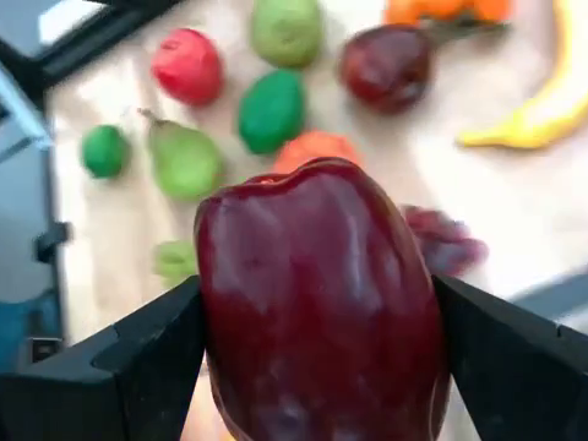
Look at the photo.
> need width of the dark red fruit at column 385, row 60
7.8 cm
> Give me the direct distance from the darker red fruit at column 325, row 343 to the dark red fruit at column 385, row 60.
30.7 cm
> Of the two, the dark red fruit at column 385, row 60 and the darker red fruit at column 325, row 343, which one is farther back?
The dark red fruit
